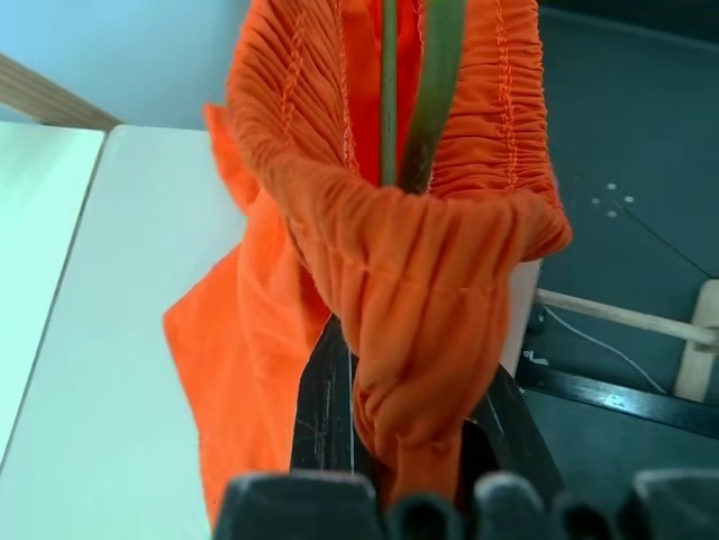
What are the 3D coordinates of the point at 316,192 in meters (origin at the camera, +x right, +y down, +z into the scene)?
(-0.006, -0.012, 0.069)

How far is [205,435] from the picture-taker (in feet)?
0.86

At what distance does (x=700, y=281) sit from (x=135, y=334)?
998 millimetres

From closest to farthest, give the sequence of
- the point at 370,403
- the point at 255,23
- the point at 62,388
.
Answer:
the point at 370,403 < the point at 255,23 < the point at 62,388

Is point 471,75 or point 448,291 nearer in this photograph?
point 448,291

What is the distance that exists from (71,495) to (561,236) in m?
0.45

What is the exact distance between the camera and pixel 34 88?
19.06 inches

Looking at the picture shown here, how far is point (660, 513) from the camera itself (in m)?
0.05

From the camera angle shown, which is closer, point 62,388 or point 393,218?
point 393,218

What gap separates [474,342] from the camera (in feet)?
0.22

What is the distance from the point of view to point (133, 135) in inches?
17.97

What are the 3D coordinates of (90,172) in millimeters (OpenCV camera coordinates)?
(-281, -104, 471)

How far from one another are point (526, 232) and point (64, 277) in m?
0.49

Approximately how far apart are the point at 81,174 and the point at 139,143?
8.6 centimetres

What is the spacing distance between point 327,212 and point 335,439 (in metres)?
0.03

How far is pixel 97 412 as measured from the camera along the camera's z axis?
38.0 cm

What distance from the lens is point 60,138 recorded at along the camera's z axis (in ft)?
1.68

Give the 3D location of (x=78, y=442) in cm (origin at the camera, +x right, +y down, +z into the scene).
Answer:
(-23.9, 15.0, 38.2)

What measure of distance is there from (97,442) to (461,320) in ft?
1.34

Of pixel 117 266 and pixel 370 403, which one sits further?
pixel 117 266

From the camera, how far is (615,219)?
958mm

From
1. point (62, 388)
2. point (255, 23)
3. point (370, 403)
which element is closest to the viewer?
point (370, 403)

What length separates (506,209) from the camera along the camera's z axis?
0.07 meters
